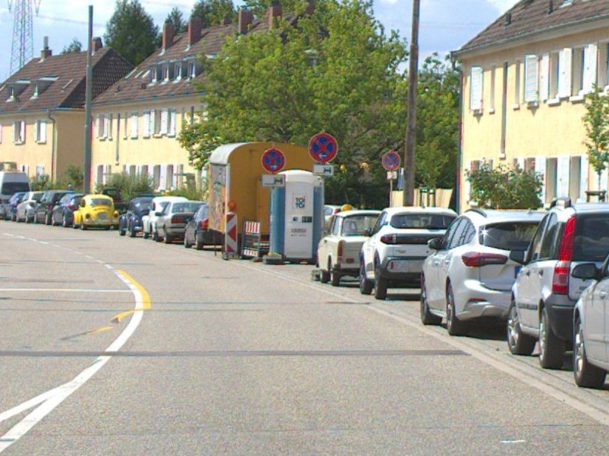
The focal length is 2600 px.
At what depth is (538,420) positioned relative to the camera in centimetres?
1748

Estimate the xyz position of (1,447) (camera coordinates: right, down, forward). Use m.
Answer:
(-1.80, 1.30, 15.48)

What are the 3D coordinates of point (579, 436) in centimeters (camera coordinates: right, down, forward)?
(172, 129, 1616)

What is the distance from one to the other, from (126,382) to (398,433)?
513cm

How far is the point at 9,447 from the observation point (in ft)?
50.7

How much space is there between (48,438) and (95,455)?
3.71 ft

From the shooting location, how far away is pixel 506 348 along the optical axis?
26277mm

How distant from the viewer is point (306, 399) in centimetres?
1945

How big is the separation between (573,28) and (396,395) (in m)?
53.2

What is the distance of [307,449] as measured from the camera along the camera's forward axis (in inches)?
605

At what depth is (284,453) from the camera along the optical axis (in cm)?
1518

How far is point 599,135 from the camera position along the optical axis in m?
69.9

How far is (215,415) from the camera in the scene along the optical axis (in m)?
18.1

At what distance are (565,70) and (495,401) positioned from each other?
5507 centimetres

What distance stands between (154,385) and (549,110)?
2211 inches

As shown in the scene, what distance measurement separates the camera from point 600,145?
69680 millimetres

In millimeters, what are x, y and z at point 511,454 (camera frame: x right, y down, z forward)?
(1216, 1318, 15226)

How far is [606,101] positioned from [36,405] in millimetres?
51481
